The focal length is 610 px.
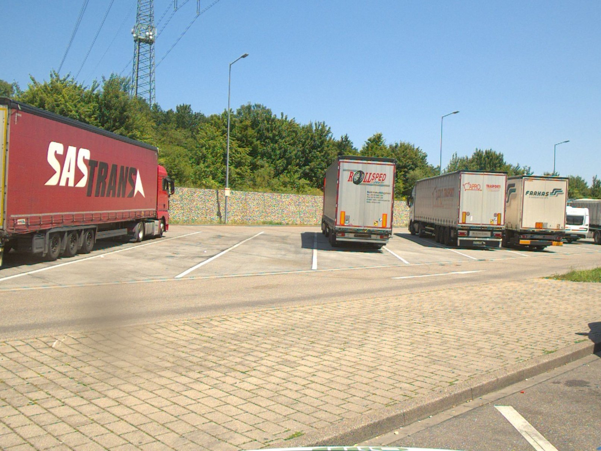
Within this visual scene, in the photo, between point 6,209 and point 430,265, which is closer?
point 6,209

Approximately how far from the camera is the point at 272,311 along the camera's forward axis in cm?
882

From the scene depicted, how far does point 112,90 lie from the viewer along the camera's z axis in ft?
150

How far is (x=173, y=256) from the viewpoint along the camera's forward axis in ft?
67.9

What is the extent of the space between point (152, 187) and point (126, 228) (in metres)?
2.70

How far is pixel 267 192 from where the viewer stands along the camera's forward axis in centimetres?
5410

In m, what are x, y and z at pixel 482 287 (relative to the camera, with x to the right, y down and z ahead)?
(3.85, 1.26, 12.71)

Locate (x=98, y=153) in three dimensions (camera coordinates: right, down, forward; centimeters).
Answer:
(-682, -230, 2083)

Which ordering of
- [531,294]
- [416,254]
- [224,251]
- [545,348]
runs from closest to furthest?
[545,348], [531,294], [224,251], [416,254]

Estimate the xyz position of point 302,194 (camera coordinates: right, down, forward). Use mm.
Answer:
(204, -2775, 57114)

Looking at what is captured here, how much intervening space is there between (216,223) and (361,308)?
3934cm

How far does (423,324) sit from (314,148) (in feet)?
181

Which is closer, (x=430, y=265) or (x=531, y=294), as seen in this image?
(x=531, y=294)

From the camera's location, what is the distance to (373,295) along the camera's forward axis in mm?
11994

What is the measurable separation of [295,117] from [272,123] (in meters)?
2.41

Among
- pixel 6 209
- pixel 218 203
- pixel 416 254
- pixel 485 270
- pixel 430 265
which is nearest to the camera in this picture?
pixel 6 209

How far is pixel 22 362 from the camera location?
229 inches

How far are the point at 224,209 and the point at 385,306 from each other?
40.0m

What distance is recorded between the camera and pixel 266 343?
682 cm

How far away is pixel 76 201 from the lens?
1908 cm

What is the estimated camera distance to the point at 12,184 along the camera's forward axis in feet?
50.2

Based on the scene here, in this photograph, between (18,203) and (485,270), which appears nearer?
(18,203)

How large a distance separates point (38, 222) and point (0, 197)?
2142mm
